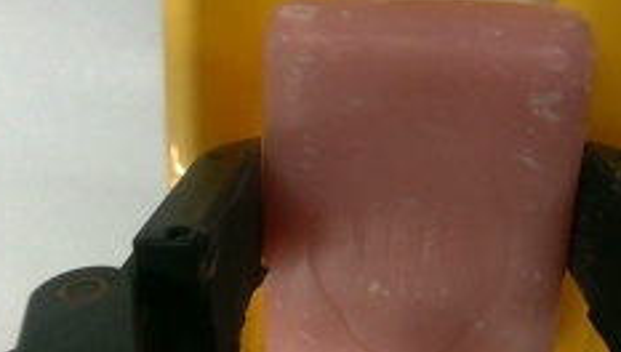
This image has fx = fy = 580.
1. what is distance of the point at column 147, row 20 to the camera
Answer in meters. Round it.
0.14 m
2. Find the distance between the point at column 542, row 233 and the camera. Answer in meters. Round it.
0.08 m
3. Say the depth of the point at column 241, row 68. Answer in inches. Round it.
4 in
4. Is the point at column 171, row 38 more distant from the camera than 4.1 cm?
yes
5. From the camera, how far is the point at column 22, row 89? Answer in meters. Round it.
0.15 m
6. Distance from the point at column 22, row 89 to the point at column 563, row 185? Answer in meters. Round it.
0.13 m
